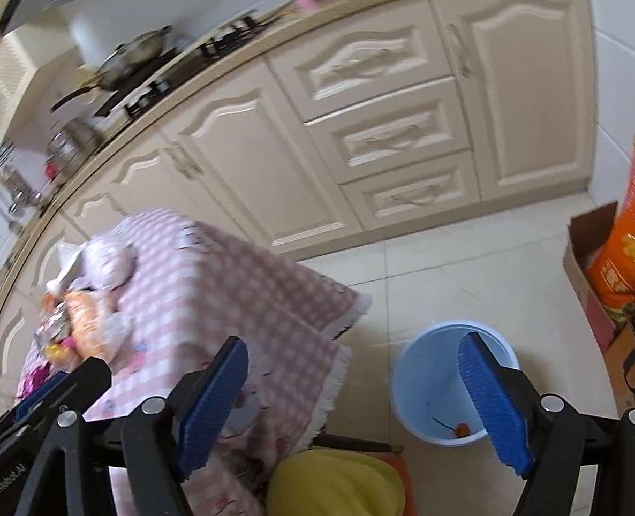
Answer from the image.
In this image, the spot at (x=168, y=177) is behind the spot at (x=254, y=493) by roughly 0.705 m.
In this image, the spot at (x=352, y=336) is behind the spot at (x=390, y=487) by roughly 0.640 m.
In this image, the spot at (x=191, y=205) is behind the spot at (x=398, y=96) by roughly 0.373 m.
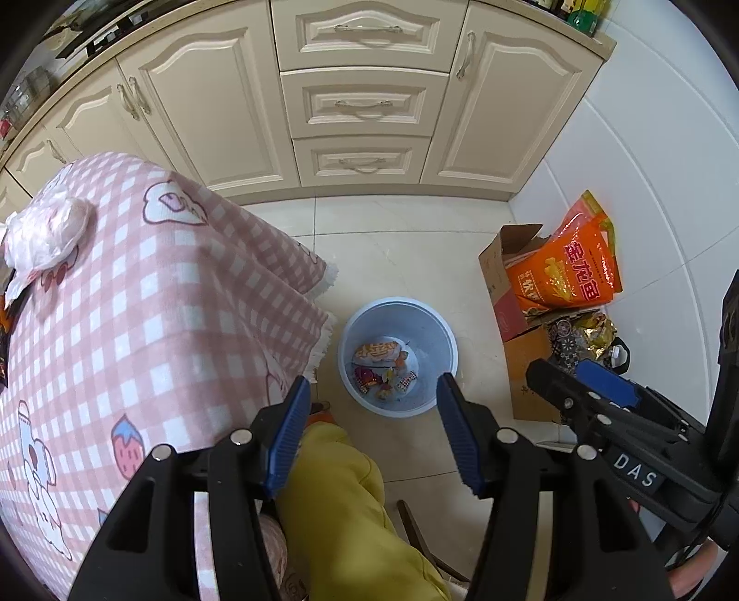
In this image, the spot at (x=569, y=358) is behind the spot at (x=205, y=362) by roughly 0.437 m.
